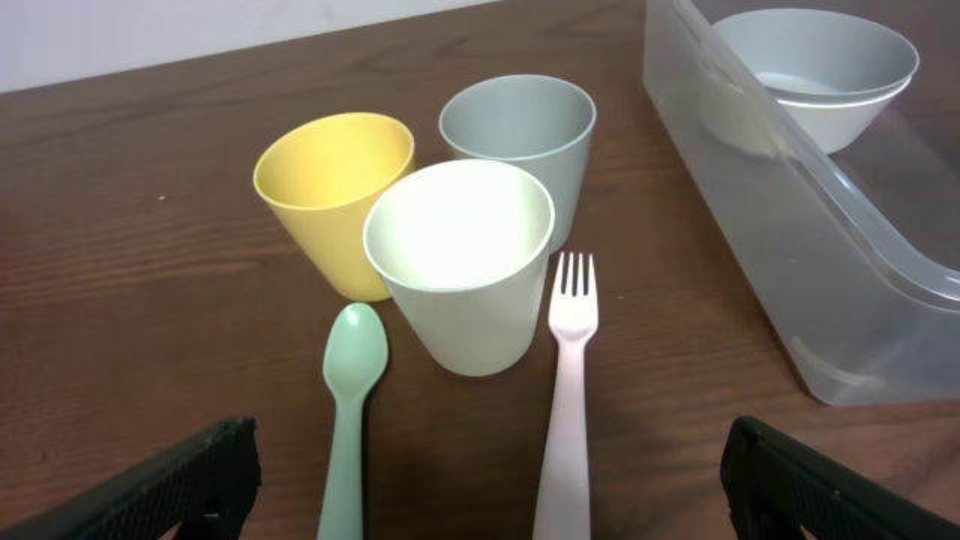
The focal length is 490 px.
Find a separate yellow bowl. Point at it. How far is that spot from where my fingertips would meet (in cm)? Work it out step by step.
Where the fingertips would meet: pixel (478, 443), depth ≈ 9.5 cm
Separate yellow bowl: pixel (324, 171), depth ≈ 26.9 cm
Forward = object depth - fingertip depth = 26.9 - 9.5 = 17.4 cm
Right of the fingertips ≈ -8.7 cm
Down from the fingertips ≈ -8.9 cm
Distance = √(forward² + right² + down²) = √(17.4² + (-8.7)² + (-8.9)²) = 21.4 cm
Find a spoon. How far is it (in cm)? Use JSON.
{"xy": [354, 359], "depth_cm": 24.8}
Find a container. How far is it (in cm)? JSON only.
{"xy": [837, 222], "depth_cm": 16.6}
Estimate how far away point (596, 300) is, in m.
0.26
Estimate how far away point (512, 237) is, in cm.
22.9
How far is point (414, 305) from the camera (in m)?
0.19
